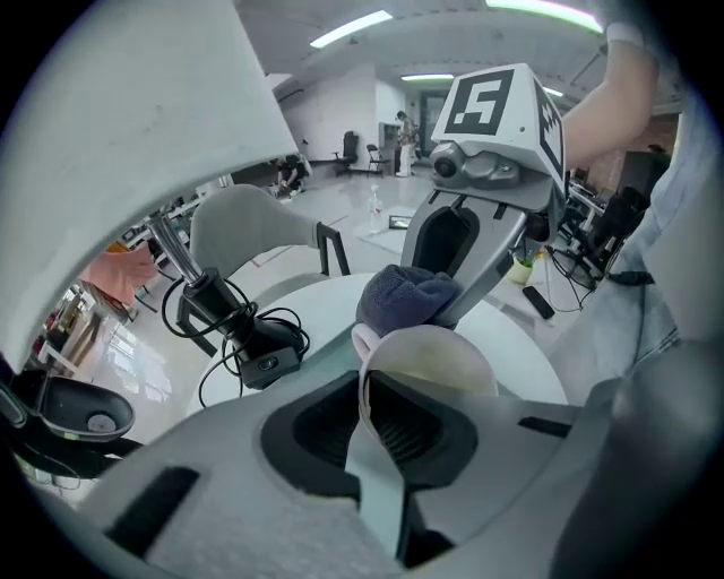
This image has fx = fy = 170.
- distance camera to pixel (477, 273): 10 cm
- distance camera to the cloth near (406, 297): 9 cm
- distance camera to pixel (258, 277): 134 cm
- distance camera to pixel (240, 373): 14 cm
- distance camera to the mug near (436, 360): 12 cm
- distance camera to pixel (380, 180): 353 cm
